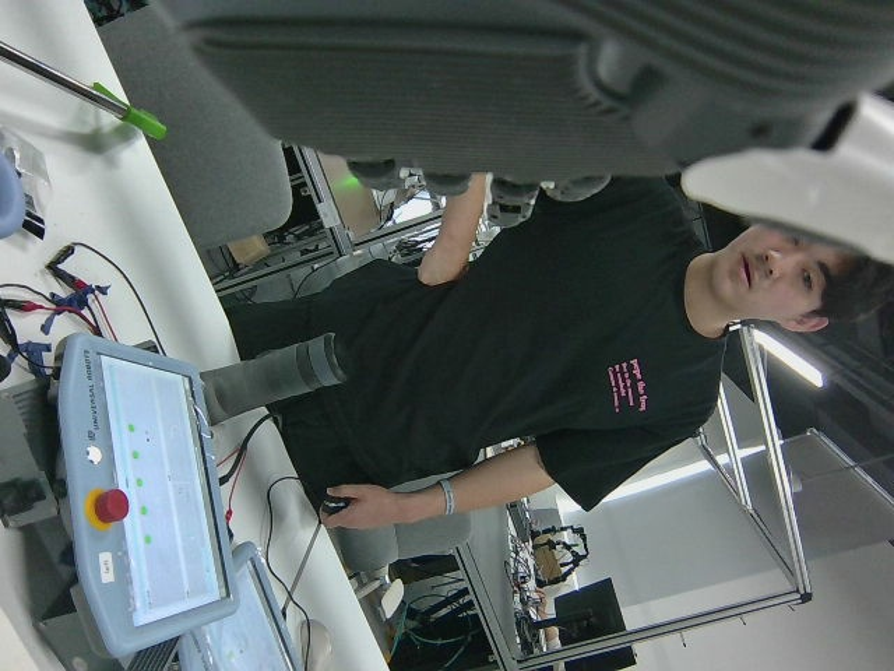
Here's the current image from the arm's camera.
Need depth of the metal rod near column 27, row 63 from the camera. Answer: 0.733 metres
